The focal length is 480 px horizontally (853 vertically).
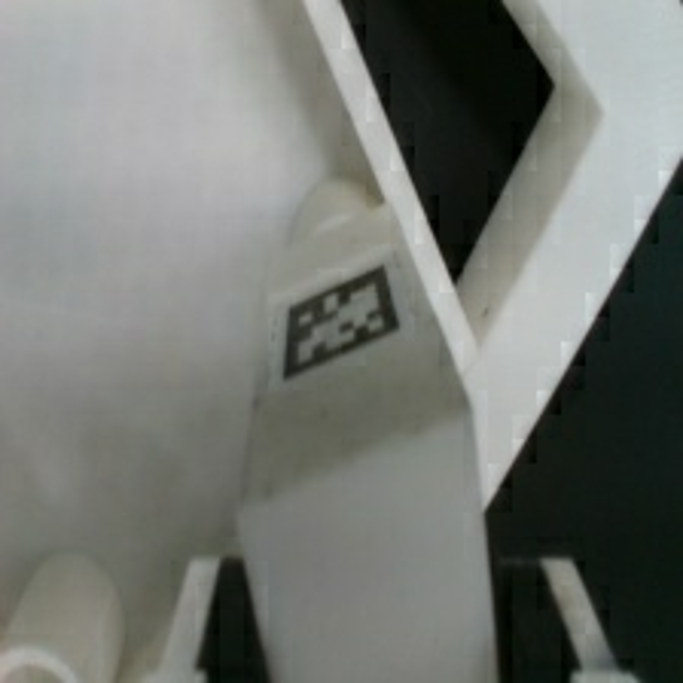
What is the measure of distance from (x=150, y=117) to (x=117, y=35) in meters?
0.014

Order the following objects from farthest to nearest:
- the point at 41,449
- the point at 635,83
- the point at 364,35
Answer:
the point at 41,449, the point at 364,35, the point at 635,83

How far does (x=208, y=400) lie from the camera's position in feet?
0.509

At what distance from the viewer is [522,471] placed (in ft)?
0.536

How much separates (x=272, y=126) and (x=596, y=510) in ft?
0.428

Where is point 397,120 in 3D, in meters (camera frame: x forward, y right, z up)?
(0.137, 0.015, 0.035)

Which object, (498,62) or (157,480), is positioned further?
(157,480)

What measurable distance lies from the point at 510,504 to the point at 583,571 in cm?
3.3

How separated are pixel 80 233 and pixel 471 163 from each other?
11.6cm

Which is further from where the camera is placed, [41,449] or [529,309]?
[41,449]

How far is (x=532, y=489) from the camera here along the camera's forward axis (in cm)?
16.5

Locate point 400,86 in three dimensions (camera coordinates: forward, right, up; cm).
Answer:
(13.5, 1.5, 3.9)

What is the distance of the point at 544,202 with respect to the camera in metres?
0.120

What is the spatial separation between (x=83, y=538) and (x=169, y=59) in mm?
97

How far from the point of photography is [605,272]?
119 millimetres

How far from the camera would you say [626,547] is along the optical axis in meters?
0.171

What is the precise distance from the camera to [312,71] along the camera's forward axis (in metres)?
0.134

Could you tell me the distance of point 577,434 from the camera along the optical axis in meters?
0.161

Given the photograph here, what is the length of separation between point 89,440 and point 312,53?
0.101 metres

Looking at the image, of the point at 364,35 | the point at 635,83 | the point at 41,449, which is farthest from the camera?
the point at 41,449

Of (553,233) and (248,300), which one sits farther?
(248,300)

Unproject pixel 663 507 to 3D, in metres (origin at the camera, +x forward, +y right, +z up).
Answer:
(0.167, 0.110, -0.034)

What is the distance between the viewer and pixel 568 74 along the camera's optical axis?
11.7 cm
